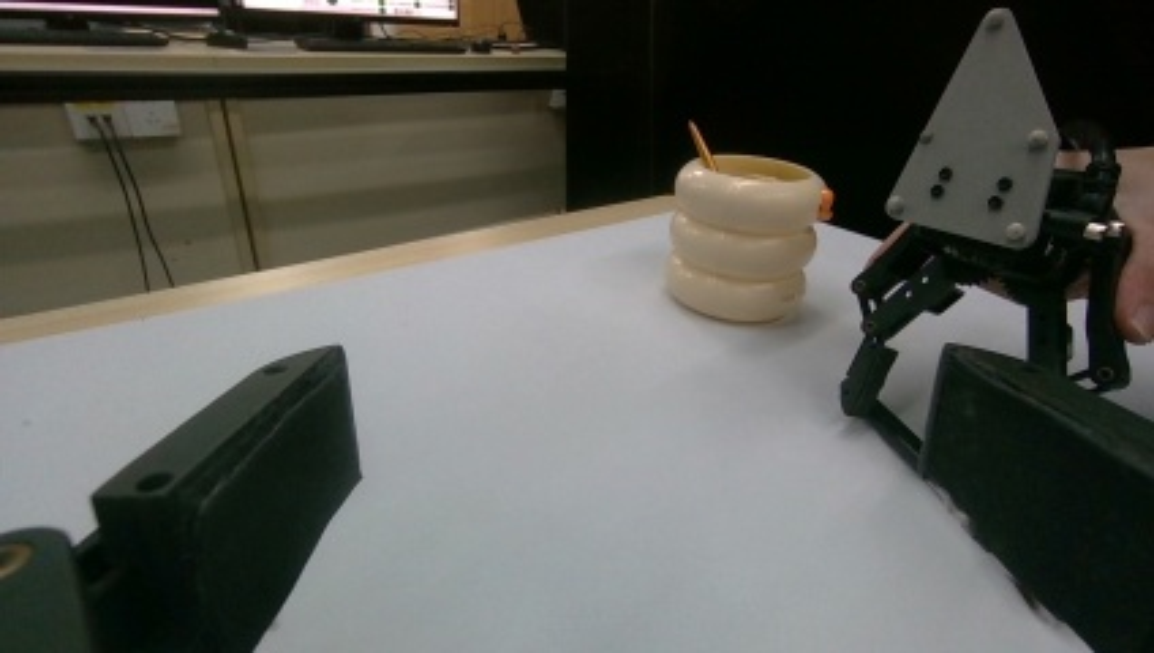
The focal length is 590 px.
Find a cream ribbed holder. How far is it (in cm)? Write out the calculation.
Position in the image: (744, 238)
Endpoints: (669, 228), (815, 248)
Span in pixels = sqrt((815 - 669)^2 + (248 - 228)^2) = 147 px
True span ≈ 9.8 cm
Distance from the camera = focal length * true span / span in pixels = 590 * 9.8 / 147 = 39.3 cm
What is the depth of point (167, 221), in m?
1.27
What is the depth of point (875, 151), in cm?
109.0
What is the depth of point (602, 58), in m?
1.41
